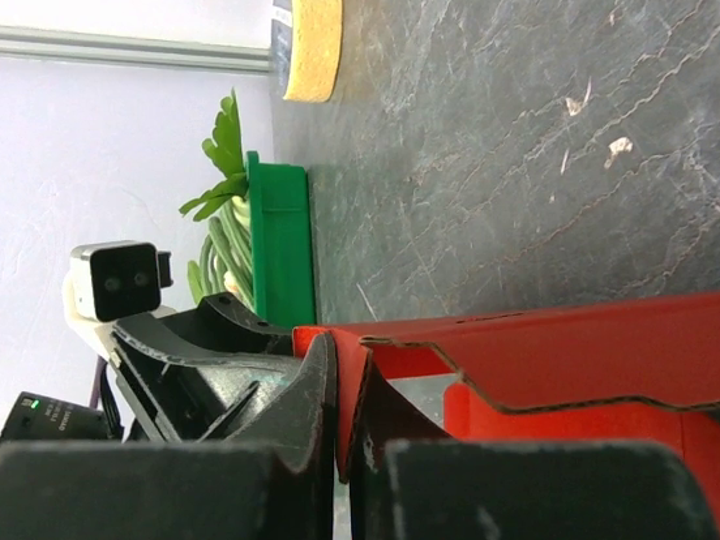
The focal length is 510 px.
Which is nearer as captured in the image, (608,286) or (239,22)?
(608,286)

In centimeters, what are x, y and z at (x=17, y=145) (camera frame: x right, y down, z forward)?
(-46.8, -17.0, 68.6)

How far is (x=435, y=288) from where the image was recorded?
0.878ft

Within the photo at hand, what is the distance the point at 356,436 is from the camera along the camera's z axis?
3.20 inches

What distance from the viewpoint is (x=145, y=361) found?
0.809 ft

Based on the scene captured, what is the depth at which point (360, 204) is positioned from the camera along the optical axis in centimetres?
37.7

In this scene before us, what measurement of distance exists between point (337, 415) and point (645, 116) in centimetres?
11.9

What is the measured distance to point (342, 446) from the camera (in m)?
0.08

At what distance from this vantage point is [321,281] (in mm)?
494

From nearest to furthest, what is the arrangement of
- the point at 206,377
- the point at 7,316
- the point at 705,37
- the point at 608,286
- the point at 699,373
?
the point at 699,373
the point at 705,37
the point at 608,286
the point at 206,377
the point at 7,316

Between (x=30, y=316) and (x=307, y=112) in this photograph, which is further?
(x=30, y=316)

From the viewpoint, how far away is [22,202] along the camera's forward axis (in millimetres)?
682

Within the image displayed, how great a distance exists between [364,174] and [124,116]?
1.721 ft

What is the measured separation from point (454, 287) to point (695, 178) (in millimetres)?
129

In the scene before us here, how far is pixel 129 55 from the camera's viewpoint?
28.57 inches

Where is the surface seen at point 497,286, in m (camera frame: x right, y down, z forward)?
(0.057, 0.007, 0.213)

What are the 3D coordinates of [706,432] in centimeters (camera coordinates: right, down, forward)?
(8.7, 4.1, 12.7)

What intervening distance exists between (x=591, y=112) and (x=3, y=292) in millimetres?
749

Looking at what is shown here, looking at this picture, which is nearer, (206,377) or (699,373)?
(699,373)

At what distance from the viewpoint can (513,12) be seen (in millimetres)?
197

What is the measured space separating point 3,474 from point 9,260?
78.0cm

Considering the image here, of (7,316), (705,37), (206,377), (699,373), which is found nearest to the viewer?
(699,373)

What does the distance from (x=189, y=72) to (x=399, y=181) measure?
1.933ft
